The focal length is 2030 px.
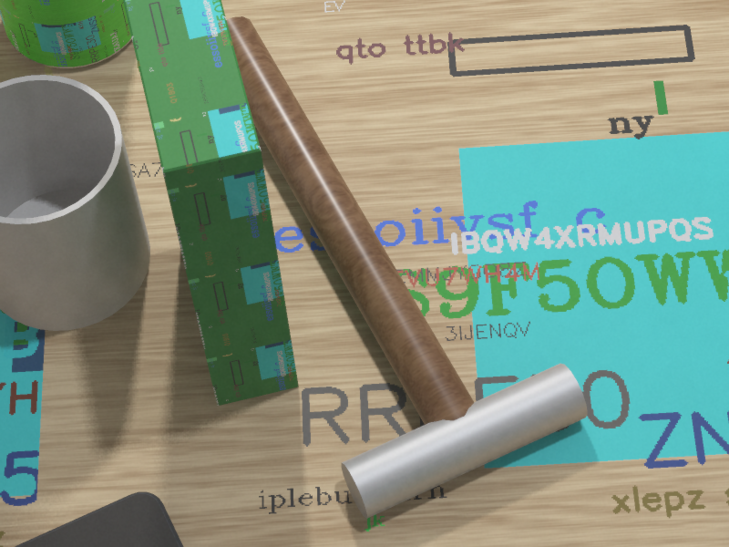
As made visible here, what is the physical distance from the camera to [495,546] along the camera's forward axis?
35.30 inches

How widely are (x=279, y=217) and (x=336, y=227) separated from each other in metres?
0.04

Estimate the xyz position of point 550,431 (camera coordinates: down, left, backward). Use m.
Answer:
(0.071, -0.084, -0.912)

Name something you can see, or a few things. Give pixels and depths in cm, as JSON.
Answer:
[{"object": "box", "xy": [215, 192], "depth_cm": 79.9}]

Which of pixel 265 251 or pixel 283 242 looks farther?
pixel 283 242

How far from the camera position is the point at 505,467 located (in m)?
0.92

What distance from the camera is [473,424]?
35.41 inches

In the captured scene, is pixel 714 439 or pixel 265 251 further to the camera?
pixel 714 439

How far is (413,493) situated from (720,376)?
0.510ft

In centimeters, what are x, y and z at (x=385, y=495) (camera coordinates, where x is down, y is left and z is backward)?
(9.7, -0.9, -89.0)

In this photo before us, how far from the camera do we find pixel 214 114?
793 mm

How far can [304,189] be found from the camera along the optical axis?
976mm

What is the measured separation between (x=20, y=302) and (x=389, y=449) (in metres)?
0.19

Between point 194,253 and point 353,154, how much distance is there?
0.20 meters

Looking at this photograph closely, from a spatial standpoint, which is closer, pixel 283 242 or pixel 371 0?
pixel 283 242

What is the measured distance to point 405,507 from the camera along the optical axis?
2.982 ft

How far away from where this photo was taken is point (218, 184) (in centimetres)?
79.5

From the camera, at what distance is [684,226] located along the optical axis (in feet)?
3.22
